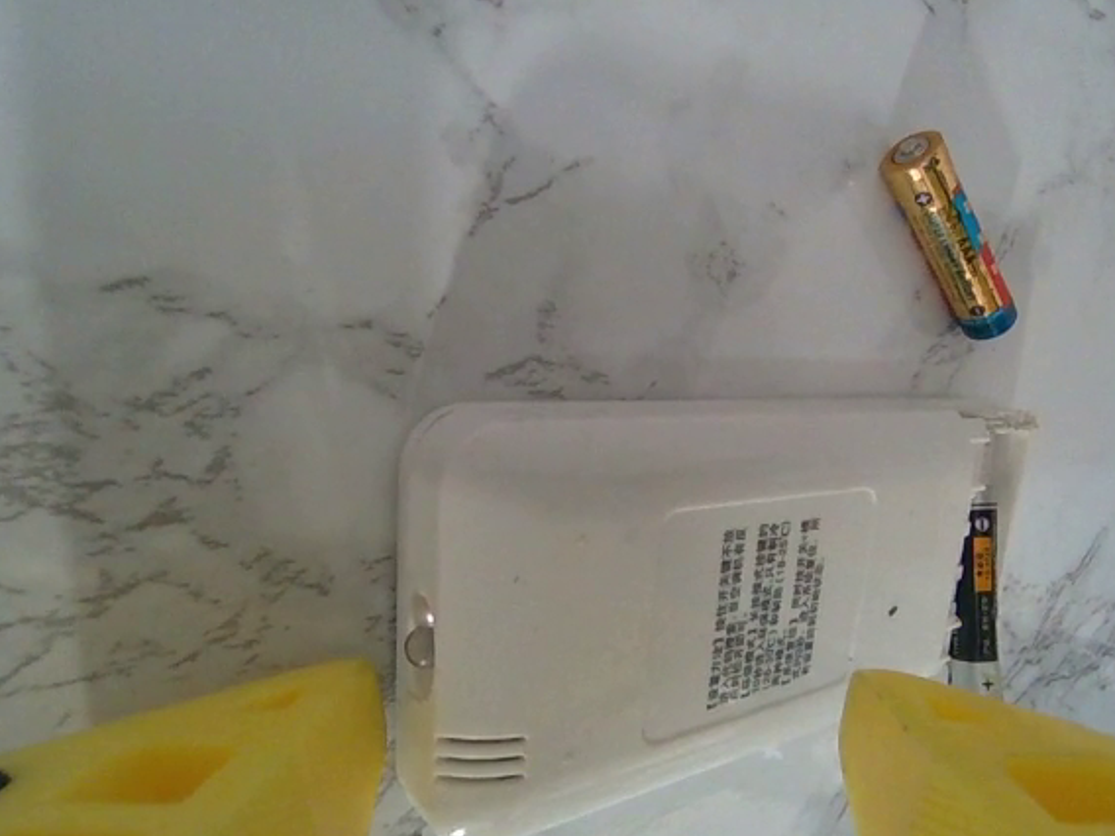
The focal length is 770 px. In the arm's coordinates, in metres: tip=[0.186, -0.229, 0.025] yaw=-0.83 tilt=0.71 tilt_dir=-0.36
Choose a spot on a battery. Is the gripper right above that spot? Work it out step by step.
Battery: pixel (917, 169)
Where the gripper would land: (615, 705)
Gap right in the picture ≈ 0.066 m
Gap up in the picture ≈ 0.069 m
Picture right, in the arm's axes = (cos(yaw), sin(yaw)) = (cos(-0.83), sin(-0.83)) = (0.675, -0.738)
Picture up, in the arm's axes = (-sin(yaw), cos(yaw)) = (0.738, 0.675)
Move = gap right * picture right + gap up * picture up = 0.066 * (0.675, -0.738) + 0.069 * (0.738, 0.675) = (0.095, -0.002) m
Target = tip + move = (0.186, -0.229) + (0.095, -0.002) = (0.281, -0.231) m
Distance to move = sqrt(0.095^2 + (-0.002)^2) = 0.095 m
Lined up (within 0.02 m)? 0.095 >= 0.02, so no
